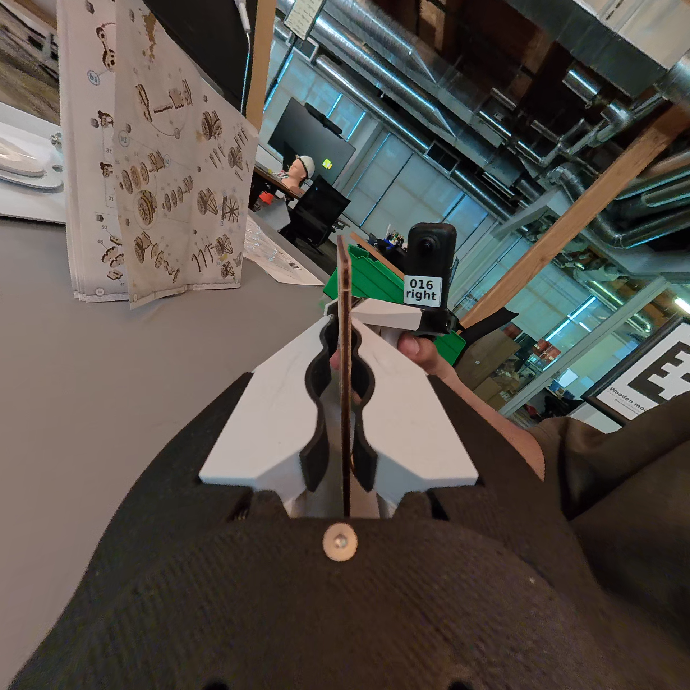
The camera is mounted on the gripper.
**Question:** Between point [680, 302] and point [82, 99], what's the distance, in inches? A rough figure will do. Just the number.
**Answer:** 202

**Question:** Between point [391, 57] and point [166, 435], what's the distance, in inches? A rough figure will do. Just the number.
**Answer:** 223

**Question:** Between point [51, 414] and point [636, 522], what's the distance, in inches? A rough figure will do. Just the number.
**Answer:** 16

